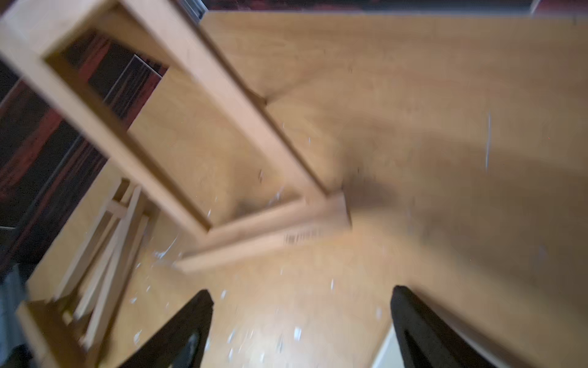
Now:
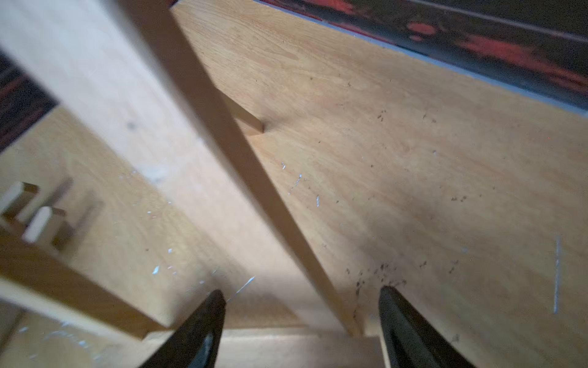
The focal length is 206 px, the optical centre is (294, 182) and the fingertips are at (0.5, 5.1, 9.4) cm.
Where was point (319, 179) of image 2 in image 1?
[309, 126]
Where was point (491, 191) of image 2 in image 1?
[436, 97]
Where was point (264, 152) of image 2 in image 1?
[268, 118]
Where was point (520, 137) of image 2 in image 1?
[461, 49]
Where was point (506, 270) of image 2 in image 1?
[448, 148]
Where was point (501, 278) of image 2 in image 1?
[445, 155]
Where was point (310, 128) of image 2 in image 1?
[299, 92]
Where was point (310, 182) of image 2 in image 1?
[303, 129]
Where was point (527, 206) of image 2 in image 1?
[465, 99]
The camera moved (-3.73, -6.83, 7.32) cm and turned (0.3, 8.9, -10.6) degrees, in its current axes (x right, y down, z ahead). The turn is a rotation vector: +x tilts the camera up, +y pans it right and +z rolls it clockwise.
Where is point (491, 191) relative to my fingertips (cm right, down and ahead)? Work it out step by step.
Same point in image 1: (436, 97)
Lens distortion: small
Without the rotation = (436, 97) rotated by (-0.3, -8.9, 10.6) degrees = (404, 128)
Parallax in x = 404 − 491 = -87 px
Pixels from centre = 404 − 294 = 110 px
Depth = (focal length × move right − pixels from centre × move ahead) ÷ parallax = (206 × (-3.73) − 110 × 7.32) ÷ (-87) = (-768.38 − 805.2) ÷ (-87) = -1573.58 ÷ (-87) = 18.1 cm
Right of the camera = (x − centre x) × depth ÷ focal length = (491 − 294) × 18.1 ÷ 206 = 17.3 cm
Down from the camera = (y − centre y) × depth ÷ focal length = (191 − 182) × 18.1 ÷ 206 = 0.8 cm
From the fingertips = (right, down, depth) − fingertips = (17.3, 0.8, 18.1) − (0.5, 5.1, 9.4) = (16.8, -4.3, 8.7) cm
Is that point where the fingertips would close? no
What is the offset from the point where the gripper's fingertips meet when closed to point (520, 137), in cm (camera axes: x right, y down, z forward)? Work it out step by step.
Same point in image 1: (461, 49)
Lens distortion: small
Without the rotation = (461, 49) rotated by (-0.3, -8.9, 10.6) degrees = (432, 91)
Parallax in x = 432 − 520 = -88 px
Pixels from centre = 432 − 294 = 138 px
Depth = (focal length × move right − pixels from centre × move ahead) ÷ parallax = (206 × (-3.73) − 138 × 7.32) ÷ (-88) = (-768.38 − 1010.16) ÷ (-88) = -1778.54 ÷ (-88) = 20.2 cm
Right of the camera ≈ 22.2 cm
Down from the camera ≈ -4.1 cm
From the fingertips = (right, down, depth) − fingertips = (22.2, -4.1, 20.2) − (0.5, 5.1, 9.4) = (21.7, -9.2, 10.8) cm
Is that point where the fingertips would close? no
